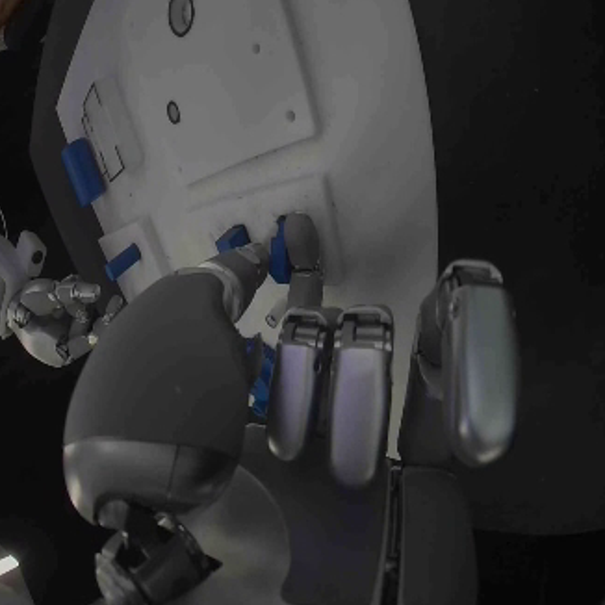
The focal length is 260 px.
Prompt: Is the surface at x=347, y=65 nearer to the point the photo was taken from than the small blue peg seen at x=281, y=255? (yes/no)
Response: Yes.

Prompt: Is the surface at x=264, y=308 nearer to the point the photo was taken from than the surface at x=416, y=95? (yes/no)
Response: No.

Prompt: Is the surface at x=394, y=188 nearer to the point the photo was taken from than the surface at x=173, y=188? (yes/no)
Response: Yes.

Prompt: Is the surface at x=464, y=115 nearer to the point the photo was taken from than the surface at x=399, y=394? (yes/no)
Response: Yes.

